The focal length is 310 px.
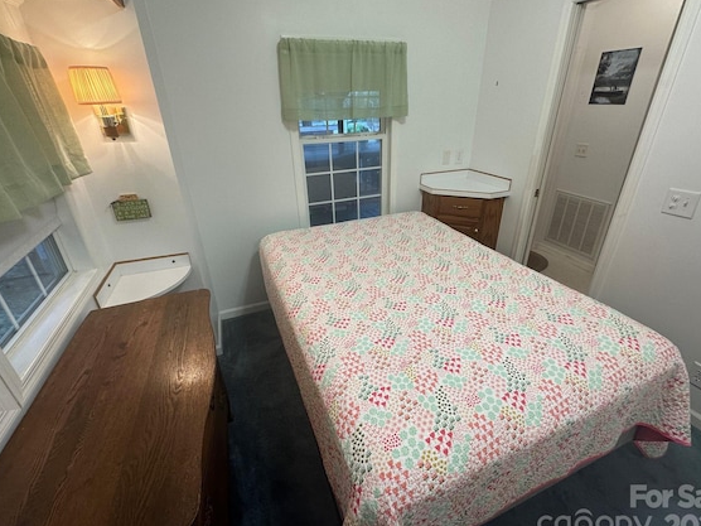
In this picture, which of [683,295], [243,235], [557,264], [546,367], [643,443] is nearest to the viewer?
[546,367]

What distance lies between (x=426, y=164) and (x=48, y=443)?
2712 millimetres

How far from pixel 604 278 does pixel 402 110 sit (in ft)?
5.76

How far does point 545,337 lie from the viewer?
1115 millimetres

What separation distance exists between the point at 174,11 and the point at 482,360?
235cm

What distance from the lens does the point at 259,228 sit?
2.41 m

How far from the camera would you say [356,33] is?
2101 mm

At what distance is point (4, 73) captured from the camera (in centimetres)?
110

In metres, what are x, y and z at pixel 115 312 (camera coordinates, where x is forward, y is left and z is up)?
(1.39, 1.02, -0.21)

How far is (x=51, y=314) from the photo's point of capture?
1.33m

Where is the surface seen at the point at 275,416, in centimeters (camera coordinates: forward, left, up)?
(171, 40, -83)

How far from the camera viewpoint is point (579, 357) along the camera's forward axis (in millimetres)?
1025

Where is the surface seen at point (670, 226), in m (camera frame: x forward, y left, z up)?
(1.52, -1.60, 0.18)

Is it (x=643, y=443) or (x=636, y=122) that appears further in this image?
(x=636, y=122)

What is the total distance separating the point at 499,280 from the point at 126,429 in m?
1.51

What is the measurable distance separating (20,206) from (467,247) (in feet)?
6.52

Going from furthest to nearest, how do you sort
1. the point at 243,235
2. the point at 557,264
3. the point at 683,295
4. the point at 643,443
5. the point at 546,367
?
the point at 557,264
the point at 243,235
the point at 683,295
the point at 643,443
the point at 546,367

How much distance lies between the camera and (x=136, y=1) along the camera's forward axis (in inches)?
61.0

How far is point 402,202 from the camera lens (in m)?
2.76

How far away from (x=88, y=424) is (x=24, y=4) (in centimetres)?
179

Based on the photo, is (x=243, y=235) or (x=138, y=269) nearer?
(x=138, y=269)

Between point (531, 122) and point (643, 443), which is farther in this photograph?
point (531, 122)

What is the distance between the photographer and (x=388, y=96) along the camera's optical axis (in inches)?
89.5
